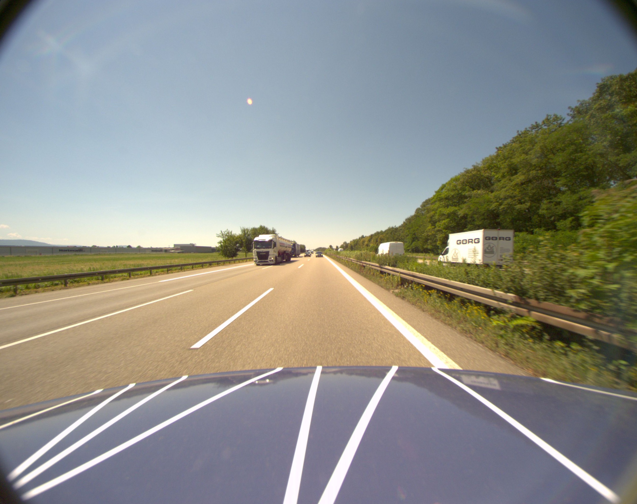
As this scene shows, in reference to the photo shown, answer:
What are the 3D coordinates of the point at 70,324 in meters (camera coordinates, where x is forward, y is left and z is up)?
(5.64, 6.27, -1.76)

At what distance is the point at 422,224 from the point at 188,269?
198ft

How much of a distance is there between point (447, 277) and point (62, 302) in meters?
13.5

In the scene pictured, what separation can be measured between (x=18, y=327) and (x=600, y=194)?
4216 cm

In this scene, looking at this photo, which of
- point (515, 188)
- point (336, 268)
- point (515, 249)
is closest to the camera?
point (515, 249)

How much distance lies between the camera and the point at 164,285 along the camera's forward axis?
40.6 ft

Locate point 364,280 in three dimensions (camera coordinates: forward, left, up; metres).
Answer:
(11.80, -2.36, -1.38)

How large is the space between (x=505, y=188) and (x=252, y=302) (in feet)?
146

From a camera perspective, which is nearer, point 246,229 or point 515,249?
point 515,249

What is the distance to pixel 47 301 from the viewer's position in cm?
870

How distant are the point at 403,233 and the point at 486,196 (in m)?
40.2

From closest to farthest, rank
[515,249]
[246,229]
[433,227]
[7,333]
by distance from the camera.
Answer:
[7,333] < [515,249] < [433,227] < [246,229]

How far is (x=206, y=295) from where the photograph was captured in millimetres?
9137

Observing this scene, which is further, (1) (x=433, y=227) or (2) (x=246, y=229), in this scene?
(2) (x=246, y=229)

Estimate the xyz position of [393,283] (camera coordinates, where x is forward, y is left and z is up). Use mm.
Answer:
(9009, -2964, -1166)

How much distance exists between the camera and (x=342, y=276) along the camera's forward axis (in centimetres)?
1389

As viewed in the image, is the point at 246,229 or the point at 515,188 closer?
the point at 515,188

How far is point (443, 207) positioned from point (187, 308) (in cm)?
5363

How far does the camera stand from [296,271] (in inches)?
728

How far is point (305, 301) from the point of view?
7.46m

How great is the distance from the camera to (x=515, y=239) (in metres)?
13.5

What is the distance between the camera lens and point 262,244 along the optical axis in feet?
94.6

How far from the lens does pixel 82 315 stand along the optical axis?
21.2 ft
